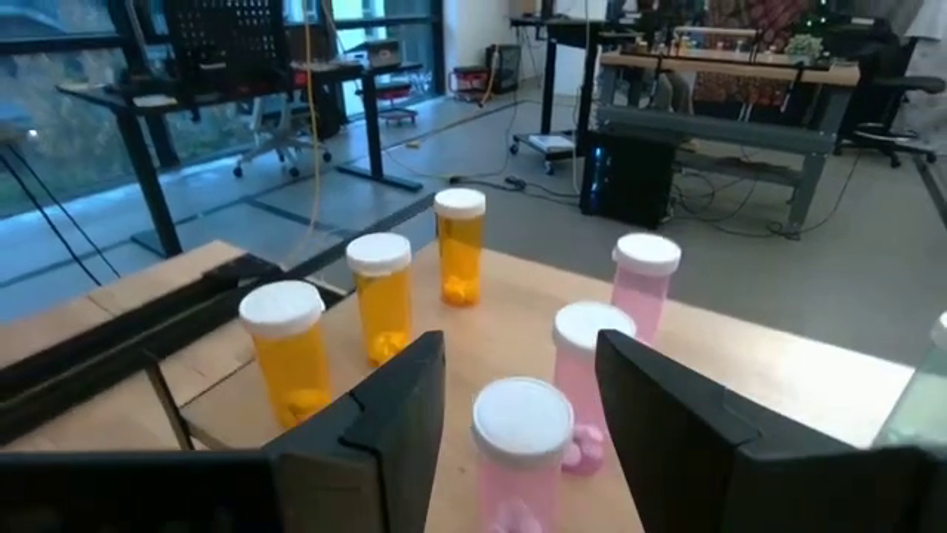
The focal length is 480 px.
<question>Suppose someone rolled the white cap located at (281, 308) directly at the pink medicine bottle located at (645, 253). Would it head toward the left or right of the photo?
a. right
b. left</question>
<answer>a</answer>
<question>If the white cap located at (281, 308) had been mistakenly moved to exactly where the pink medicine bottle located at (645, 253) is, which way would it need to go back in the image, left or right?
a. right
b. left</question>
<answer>b</answer>
